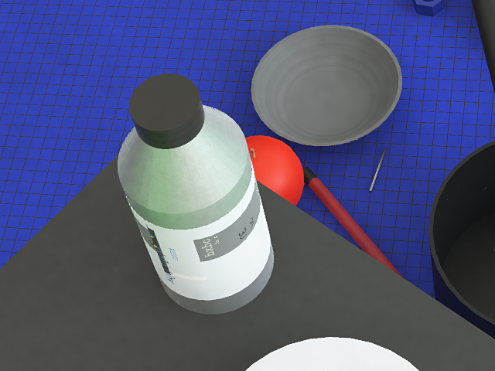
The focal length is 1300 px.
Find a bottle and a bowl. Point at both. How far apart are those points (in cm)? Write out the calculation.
Bottle: pixel (195, 197), depth ~ 55.9 cm
Bowl: pixel (326, 85), depth ~ 111.6 cm
Offset in the image plane ~ 12.8 cm
Depth offset = 111.6 - 55.9 = 55.7 cm
Distance = sqrt(offset in the image plane**2 + depth offset**2) = sqrt(12.8**2 + 55.7**2) = 57.2 cm
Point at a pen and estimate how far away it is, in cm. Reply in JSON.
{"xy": [346, 219], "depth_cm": 103.4}
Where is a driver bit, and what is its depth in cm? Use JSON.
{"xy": [377, 170], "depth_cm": 106.3}
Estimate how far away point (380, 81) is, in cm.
110.1
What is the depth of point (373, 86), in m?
1.105
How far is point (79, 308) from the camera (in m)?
0.653
